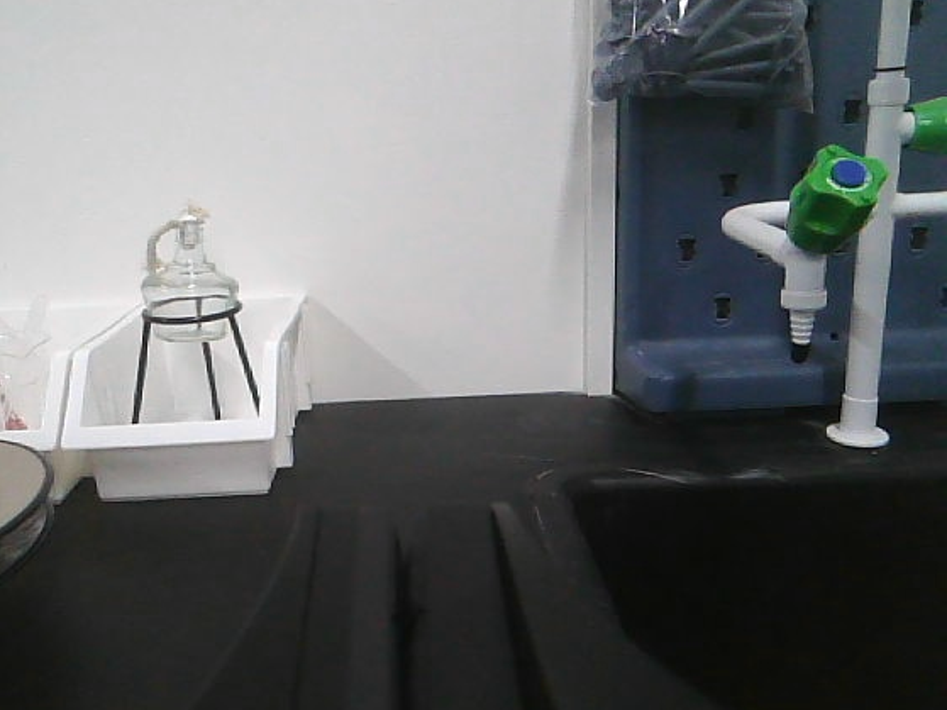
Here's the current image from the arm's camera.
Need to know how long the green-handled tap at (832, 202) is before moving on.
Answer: 2.2 inches.
